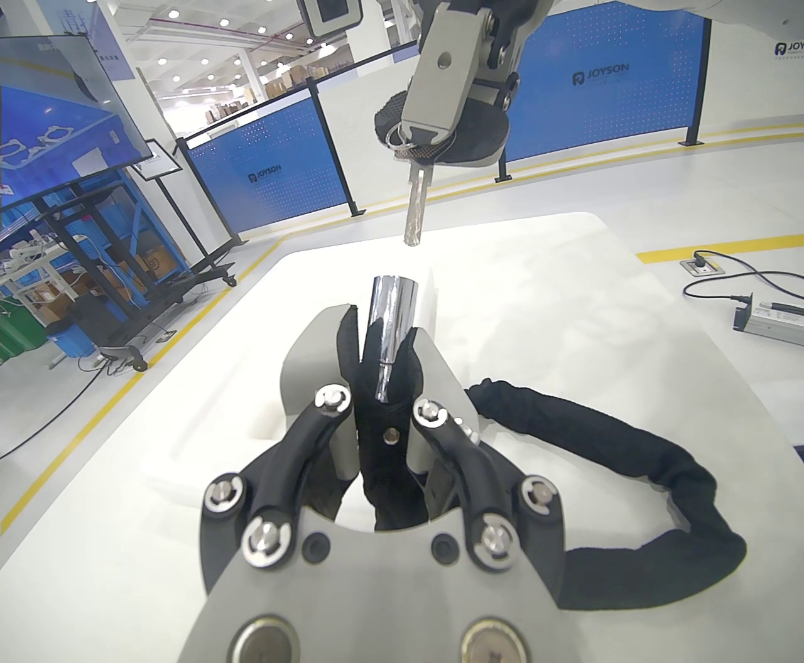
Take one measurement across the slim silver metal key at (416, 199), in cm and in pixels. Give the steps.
Real size ≈ 3.5 cm
Endpoints: (410, 246), (421, 167)
Size in pixels = √((421 - 410)² + (246 - 167)²) = 80 px
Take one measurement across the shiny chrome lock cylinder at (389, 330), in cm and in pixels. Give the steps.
Real size ≈ 4.9 cm
Endpoints: (380, 402), (397, 275)
Size in pixels = √((397 - 380)² + (402 - 275)²) = 128 px
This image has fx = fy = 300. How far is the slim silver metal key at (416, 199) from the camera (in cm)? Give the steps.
Depth = focal length × real size / size in pixels = 300 × 3.5 / 80 = 13.1 cm
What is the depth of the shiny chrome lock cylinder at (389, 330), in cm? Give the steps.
Depth = focal length × real size / size in pixels = 300 × 4.9 / 128 = 11.5 cm
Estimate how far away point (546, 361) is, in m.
0.274
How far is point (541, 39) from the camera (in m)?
1.925
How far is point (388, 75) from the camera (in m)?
2.392
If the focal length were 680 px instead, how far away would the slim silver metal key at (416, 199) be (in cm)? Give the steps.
Depth = focal length × real size / size in pixels = 680 × 3.5 / 80 = 29.8 cm
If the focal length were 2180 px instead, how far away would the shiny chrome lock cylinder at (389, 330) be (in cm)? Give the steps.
Depth = focal length × real size / size in pixels = 2180 × 4.9 / 128 = 83.5 cm
